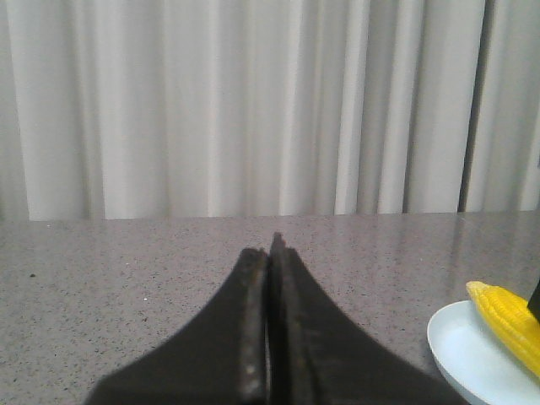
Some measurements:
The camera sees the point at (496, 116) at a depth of 31in.
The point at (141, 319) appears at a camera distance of 18in.
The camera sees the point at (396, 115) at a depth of 30in.
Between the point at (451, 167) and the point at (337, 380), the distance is 32in.
